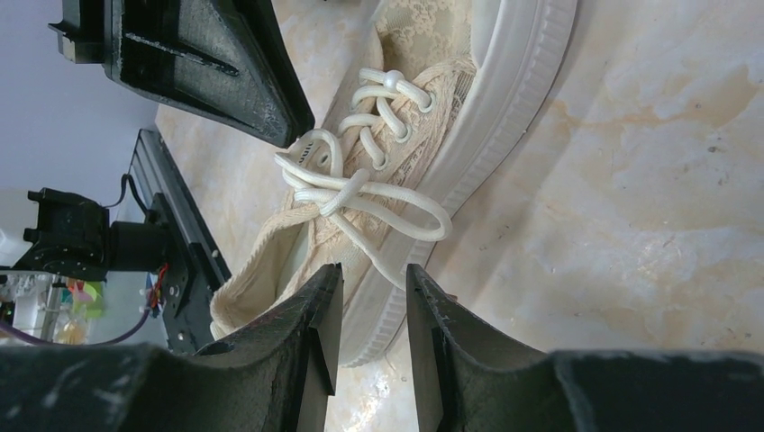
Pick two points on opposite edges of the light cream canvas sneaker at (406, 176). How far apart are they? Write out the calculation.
Physical size ~ 8.0 cm
Edge pixels: (324, 124), (457, 208)
Size in pixels = sqrt((457 - 324)**2 + (208 - 124)**2) = 157 px
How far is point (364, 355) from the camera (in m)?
0.22
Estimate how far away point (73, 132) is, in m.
0.65
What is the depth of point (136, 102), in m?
0.68
